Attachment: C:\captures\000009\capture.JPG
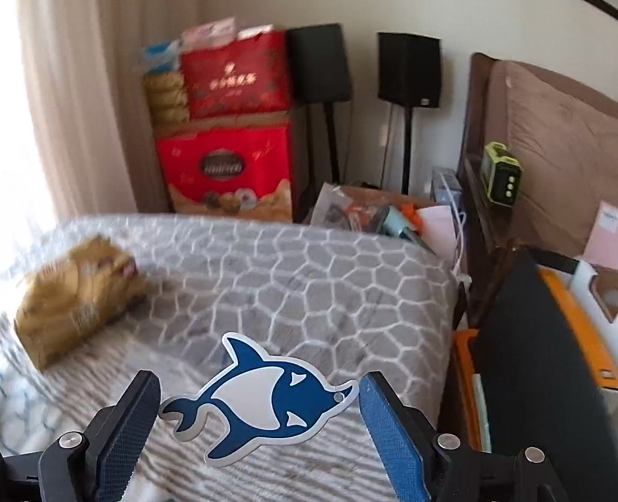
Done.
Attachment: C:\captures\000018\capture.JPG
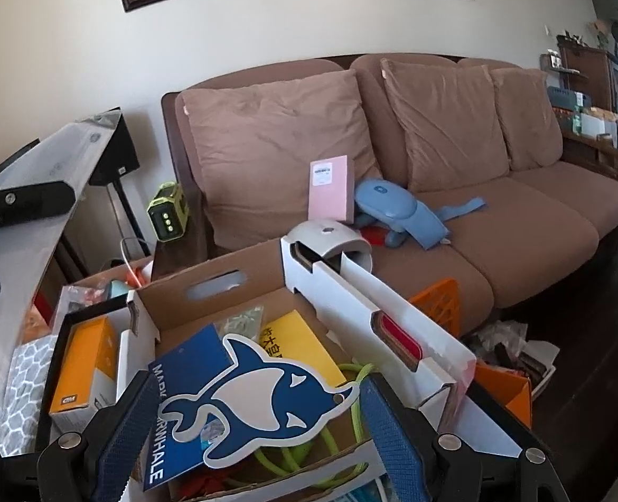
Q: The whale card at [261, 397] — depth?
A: 4.6 inches
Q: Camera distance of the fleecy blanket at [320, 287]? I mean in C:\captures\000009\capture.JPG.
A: 11.8 inches
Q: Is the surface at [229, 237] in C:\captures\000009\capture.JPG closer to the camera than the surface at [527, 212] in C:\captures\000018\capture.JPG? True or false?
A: true
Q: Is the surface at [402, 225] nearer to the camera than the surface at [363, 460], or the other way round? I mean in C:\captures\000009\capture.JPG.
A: the surface at [363, 460]
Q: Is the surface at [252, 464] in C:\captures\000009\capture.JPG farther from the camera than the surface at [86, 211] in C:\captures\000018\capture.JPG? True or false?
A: false
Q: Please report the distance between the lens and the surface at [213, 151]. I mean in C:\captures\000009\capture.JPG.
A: 28.7 inches
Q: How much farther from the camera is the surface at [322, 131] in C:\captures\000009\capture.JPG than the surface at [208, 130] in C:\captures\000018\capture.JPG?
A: 5.5 inches
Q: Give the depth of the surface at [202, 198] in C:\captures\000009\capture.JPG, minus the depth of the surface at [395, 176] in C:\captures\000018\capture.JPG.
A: -11.2 inches
